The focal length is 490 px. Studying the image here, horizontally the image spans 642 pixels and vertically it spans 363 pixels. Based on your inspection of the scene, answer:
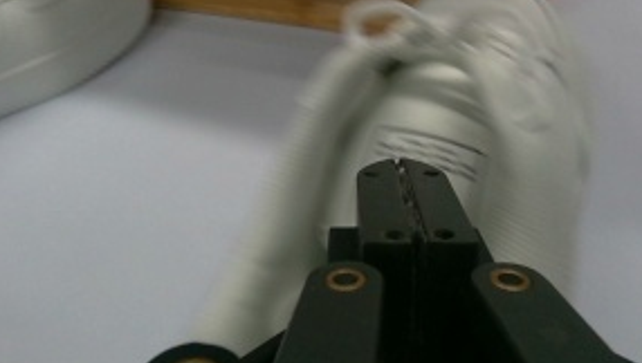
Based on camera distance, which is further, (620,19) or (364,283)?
(620,19)

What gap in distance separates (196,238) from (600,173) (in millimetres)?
199

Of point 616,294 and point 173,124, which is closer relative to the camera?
point 616,294

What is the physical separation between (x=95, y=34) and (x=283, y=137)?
174 mm

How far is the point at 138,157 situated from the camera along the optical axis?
294 mm

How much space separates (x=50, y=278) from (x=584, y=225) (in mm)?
252

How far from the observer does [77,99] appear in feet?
1.134

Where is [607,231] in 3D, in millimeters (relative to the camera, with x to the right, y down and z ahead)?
(125, 22, 203)

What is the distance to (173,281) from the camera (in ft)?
0.758

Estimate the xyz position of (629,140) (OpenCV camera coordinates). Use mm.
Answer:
(155, -21, 233)

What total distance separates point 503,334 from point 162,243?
214 millimetres

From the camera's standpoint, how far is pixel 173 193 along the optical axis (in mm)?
269

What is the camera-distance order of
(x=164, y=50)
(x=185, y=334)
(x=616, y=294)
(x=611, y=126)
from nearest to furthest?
(x=616, y=294)
(x=185, y=334)
(x=611, y=126)
(x=164, y=50)

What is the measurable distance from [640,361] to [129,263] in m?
0.223

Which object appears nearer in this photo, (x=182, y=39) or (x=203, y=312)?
(x=203, y=312)

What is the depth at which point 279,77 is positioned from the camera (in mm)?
322

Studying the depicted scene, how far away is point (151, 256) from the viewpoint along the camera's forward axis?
0.243 meters

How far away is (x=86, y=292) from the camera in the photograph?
0.777 ft

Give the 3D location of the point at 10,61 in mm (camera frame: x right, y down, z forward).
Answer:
(-201, -78, 327)

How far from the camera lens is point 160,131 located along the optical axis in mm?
306

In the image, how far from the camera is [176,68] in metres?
0.350

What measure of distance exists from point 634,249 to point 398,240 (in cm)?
16.7

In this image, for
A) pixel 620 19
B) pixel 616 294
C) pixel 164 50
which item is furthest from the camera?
pixel 164 50
